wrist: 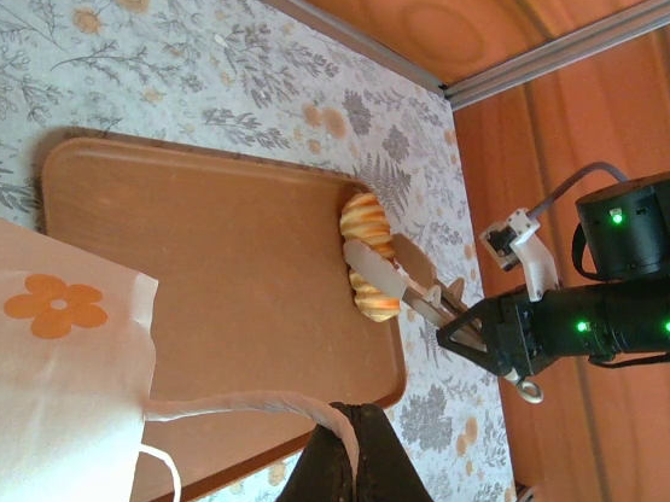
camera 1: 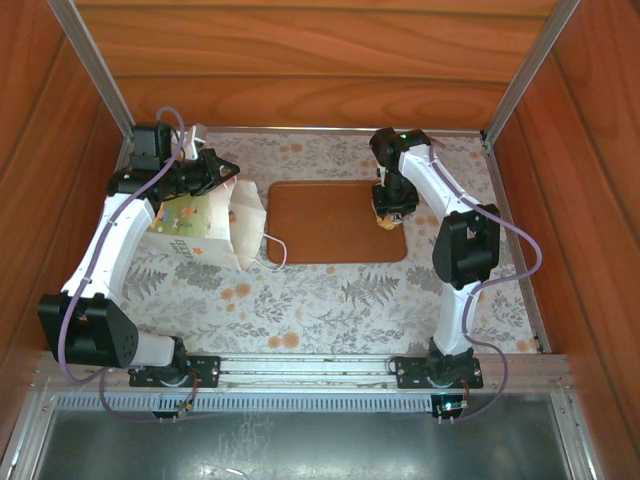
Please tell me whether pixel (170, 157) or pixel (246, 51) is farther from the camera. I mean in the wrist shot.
pixel (246, 51)
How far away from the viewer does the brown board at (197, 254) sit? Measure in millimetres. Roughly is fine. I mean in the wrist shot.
394
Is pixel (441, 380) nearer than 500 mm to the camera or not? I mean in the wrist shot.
no
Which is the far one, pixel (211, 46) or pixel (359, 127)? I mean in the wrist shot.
pixel (359, 127)
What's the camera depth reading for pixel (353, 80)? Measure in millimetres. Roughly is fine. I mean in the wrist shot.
630
